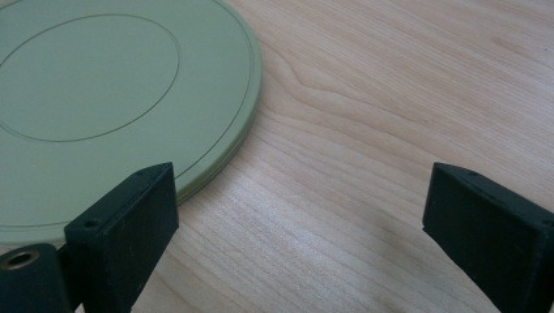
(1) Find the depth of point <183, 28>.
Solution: 0.152m.
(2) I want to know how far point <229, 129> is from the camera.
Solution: 0.126m.
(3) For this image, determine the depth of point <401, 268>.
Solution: 0.108m.
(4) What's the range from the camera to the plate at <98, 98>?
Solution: 0.129m.
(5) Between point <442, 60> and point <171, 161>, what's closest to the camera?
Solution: Point <171, 161>.
